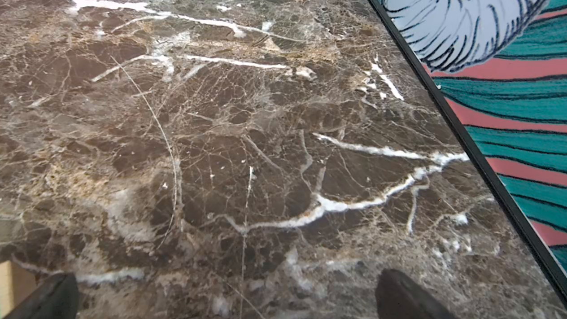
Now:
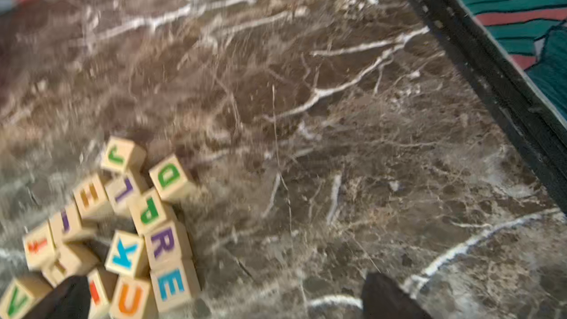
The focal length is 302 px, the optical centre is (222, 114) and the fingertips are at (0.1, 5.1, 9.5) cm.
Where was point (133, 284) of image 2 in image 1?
out of view
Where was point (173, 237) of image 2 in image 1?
out of view
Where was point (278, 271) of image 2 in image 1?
out of view
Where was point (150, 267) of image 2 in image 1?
out of view
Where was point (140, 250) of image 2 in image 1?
out of view
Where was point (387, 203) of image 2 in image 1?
out of view
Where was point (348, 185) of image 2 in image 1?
out of view
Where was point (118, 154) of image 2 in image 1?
out of view
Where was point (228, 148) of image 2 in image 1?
[143, 266]
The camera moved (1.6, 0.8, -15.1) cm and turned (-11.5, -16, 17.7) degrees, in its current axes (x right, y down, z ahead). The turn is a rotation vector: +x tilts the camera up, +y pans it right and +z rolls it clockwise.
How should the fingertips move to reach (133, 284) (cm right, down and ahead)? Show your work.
Match in image 1: out of view, so can't triangulate
Depth by eye ≈ 25.4 cm
Right of the camera ≈ -7.5 cm
Down from the camera ≈ 13.3 cm
Offset = (right, down, depth) - fingertips = (-7.5, 13.3, 25.4) - (0.1, 5.1, 9.5) = (-7.6, 8.2, 15.9) cm
Would the fingertips close on that exact spot? no
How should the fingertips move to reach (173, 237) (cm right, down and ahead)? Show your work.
Match in image 1: out of view, so can't triangulate
Depth by eye ≈ 26.1 cm
Right of the camera ≈ -4.2 cm
Down from the camera ≈ 9.9 cm
Offset = (right, down, depth) - fingertips = (-4.2, 9.9, 26.1) - (0.1, 5.1, 9.5) = (-4.3, 4.8, 16.6) cm
Would the fingertips close on that exact spot? no
